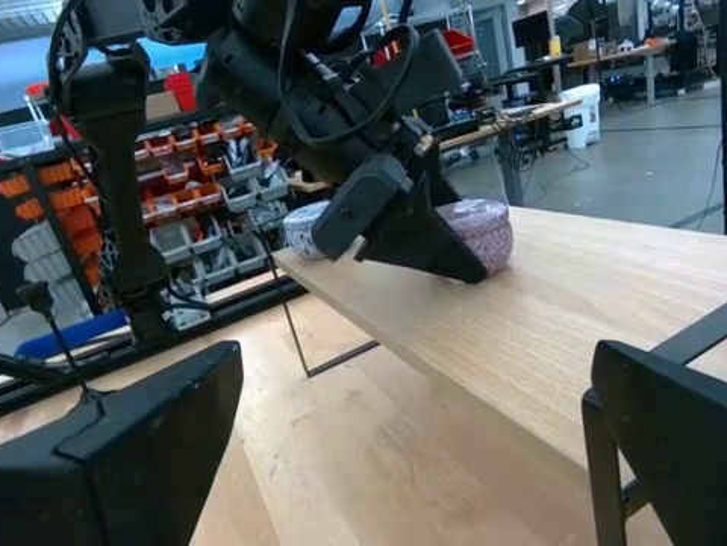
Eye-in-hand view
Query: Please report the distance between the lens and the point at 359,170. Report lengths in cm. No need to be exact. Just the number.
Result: 24
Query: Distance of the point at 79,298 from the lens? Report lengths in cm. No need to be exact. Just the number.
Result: 262
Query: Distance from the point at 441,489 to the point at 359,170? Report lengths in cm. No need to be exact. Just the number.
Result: 24
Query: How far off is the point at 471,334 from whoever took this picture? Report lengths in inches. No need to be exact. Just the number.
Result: 10
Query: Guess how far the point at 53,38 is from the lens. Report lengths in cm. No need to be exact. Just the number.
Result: 44
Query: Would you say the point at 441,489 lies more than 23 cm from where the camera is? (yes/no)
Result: Yes
